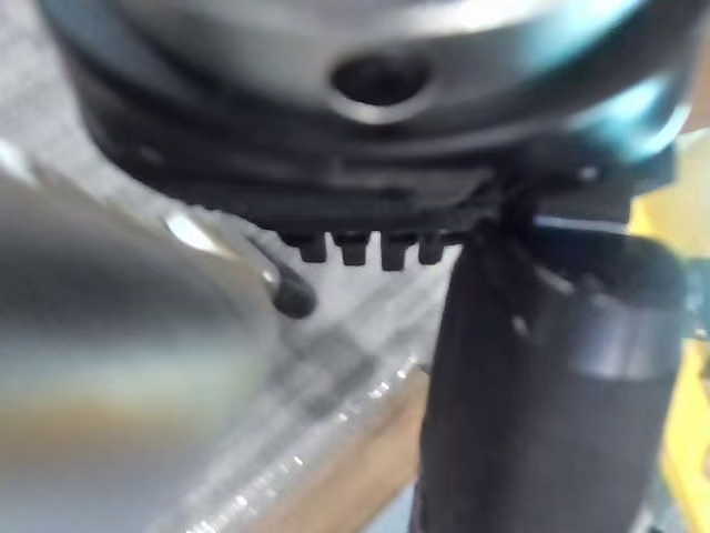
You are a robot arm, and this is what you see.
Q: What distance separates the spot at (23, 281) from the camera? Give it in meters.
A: 0.084 m.
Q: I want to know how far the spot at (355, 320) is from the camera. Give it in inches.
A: 24.2 in or so.
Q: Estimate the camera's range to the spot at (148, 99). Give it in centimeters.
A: Estimated at 4.3 cm.
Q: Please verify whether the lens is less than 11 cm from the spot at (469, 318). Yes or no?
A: Yes
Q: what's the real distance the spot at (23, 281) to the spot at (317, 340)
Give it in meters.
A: Roughly 0.525 m in a straight line.
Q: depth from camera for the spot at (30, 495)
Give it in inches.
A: Roughly 3.0 in.
